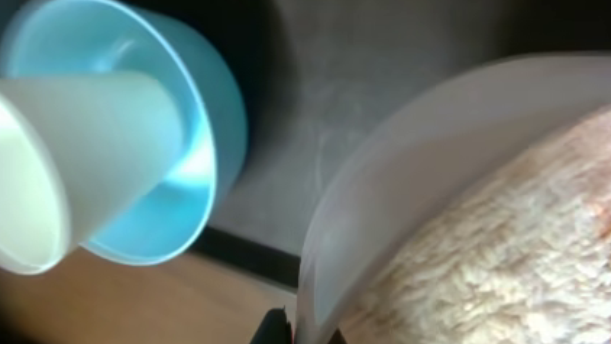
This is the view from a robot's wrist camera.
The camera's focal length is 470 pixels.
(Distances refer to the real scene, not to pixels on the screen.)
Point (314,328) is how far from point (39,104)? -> Approximately 13.3 centimeters.
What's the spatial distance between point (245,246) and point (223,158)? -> Approximately 6.9 centimeters.
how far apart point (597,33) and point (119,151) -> Approximately 17.3 centimeters.
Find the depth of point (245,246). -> Approximately 24.5 centimeters.
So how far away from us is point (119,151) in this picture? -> Approximately 18.0 centimeters.
